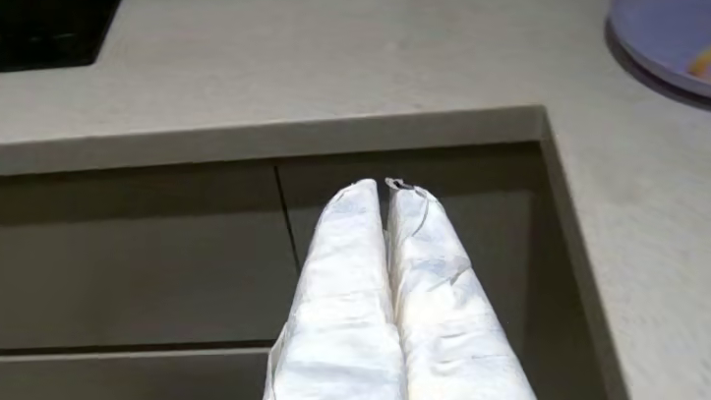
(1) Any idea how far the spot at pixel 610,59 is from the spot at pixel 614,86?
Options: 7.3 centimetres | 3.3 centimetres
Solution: 3.3 centimetres
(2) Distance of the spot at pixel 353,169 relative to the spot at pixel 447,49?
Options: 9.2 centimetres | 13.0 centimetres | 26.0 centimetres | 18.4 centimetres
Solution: 13.0 centimetres
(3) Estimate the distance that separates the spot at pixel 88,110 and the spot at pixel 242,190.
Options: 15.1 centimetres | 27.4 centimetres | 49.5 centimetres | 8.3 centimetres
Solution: 15.1 centimetres
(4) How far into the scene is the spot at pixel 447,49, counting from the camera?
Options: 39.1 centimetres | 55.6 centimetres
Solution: 55.6 centimetres
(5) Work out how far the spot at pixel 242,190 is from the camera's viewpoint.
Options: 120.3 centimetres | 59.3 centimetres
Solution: 59.3 centimetres
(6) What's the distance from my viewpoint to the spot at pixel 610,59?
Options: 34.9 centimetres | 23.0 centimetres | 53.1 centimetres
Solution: 53.1 centimetres
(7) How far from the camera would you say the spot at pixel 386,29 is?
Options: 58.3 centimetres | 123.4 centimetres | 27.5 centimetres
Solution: 58.3 centimetres
